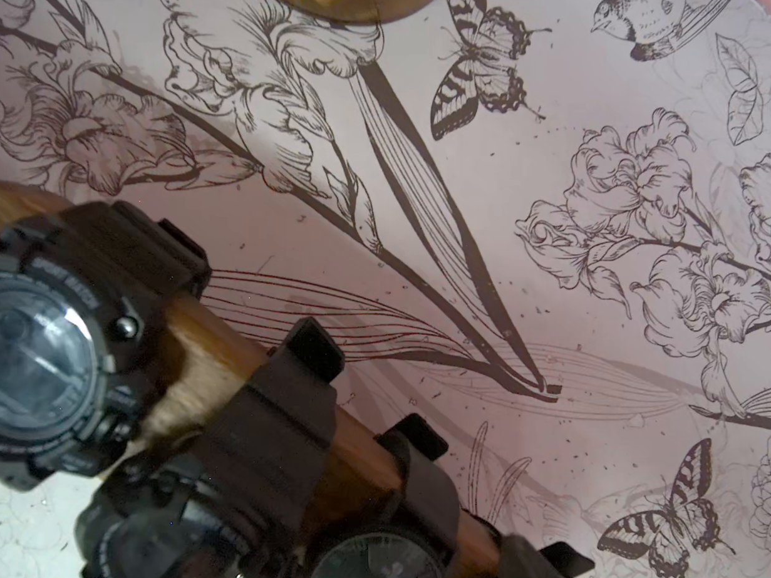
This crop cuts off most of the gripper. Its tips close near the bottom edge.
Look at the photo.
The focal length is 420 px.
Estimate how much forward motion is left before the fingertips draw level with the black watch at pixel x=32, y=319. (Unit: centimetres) 1.7 cm
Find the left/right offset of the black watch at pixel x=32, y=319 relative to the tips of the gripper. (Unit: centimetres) left: 7.0 cm
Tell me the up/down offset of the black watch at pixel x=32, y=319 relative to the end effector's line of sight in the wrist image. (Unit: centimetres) up: 4.9 cm
